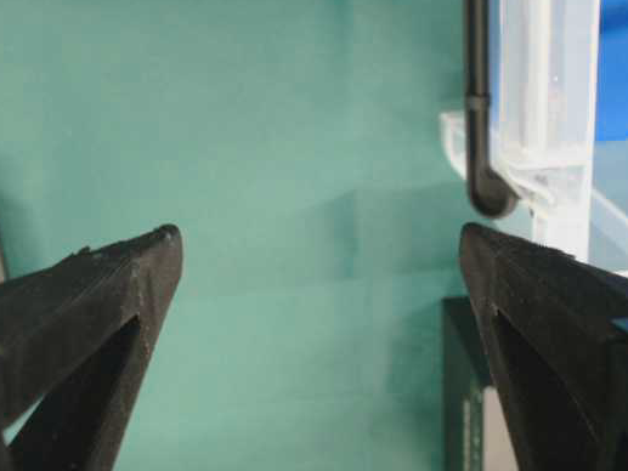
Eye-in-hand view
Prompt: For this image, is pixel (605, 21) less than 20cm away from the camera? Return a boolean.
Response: false

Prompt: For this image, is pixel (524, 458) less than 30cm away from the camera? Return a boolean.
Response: true

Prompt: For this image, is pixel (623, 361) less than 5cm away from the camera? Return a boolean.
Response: false

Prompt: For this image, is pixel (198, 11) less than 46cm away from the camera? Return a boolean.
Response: true

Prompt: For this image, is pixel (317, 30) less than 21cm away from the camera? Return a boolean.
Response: false

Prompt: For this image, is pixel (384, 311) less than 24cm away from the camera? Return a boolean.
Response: false

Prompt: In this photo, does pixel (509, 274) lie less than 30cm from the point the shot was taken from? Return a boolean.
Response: true

